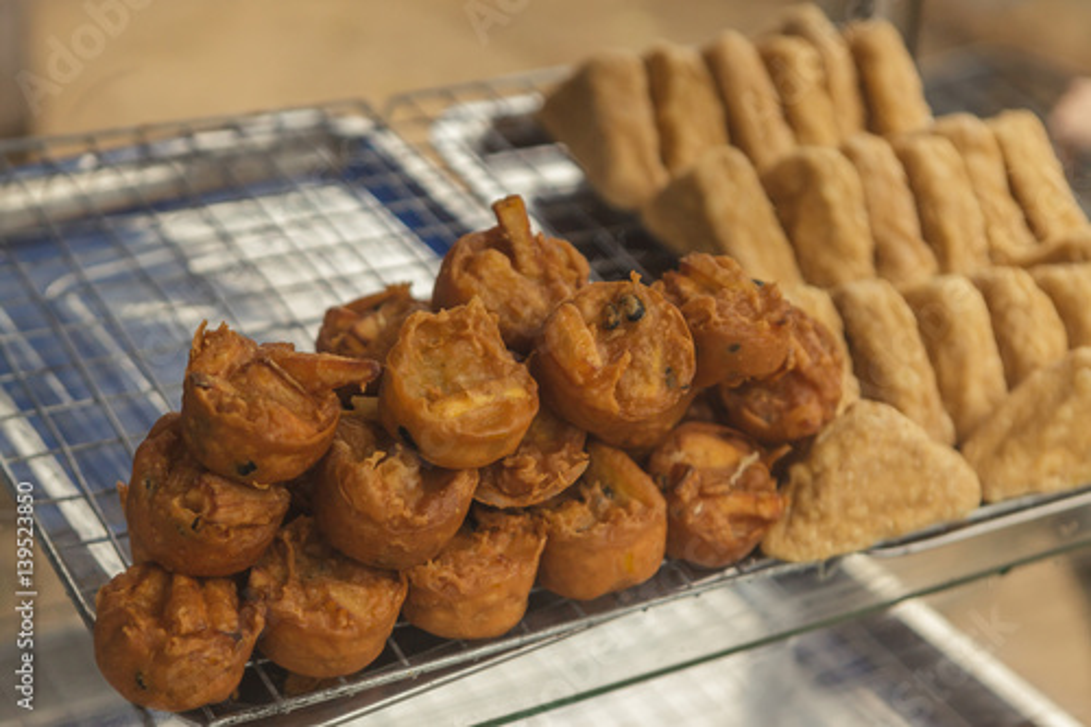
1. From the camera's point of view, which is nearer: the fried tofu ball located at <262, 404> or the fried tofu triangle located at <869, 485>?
The fried tofu ball
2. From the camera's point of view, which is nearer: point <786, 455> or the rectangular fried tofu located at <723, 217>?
Point <786, 455>
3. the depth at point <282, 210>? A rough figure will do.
Roughly 811mm
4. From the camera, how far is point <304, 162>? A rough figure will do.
Roughly 844mm
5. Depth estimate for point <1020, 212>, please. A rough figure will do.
Roughly 828mm
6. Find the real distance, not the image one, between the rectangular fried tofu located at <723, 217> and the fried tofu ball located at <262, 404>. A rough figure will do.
Roughly 295mm
